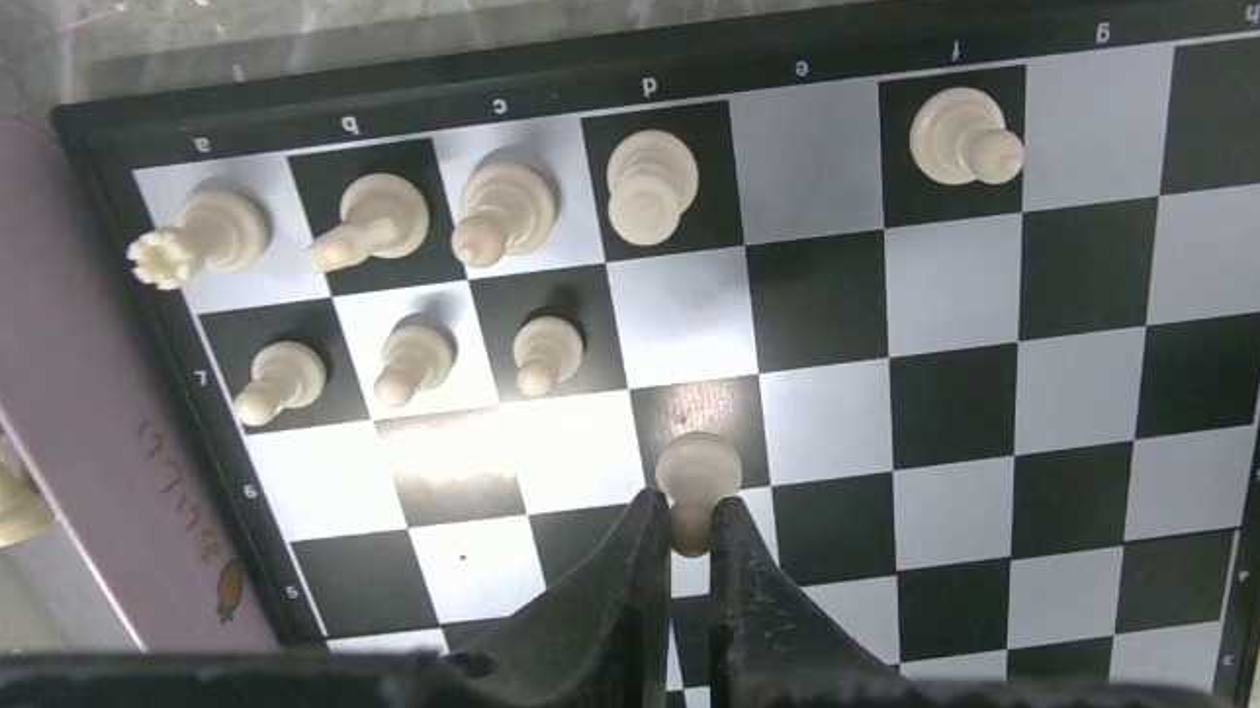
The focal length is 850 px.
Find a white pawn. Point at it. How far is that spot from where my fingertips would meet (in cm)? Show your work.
Where the fingertips would meet: pixel (696, 503), depth ≈ 14.9 cm
White pawn: pixel (967, 149), depth ≈ 16.2 cm
Forward = object depth - fingertip depth = 16.2 - 14.9 = 1.3 cm
Right of the fingertips ≈ 5.1 cm
Down from the fingertips ≈ -6.6 cm
Distance = √(forward² + right² + down²) = √(1.3² + 5.1² + (-6.6)²) = 8.4 cm
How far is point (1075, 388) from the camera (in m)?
0.210
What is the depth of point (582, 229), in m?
0.188
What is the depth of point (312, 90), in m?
0.173
